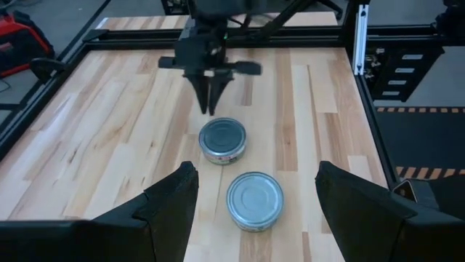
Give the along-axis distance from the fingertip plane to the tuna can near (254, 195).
20.8 cm.
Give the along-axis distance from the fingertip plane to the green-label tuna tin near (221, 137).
29.9 cm.
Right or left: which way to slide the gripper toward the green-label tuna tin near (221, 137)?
Left.
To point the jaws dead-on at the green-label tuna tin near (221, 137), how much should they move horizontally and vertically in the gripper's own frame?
Left: 3.4 cm, down: 9.6 cm.
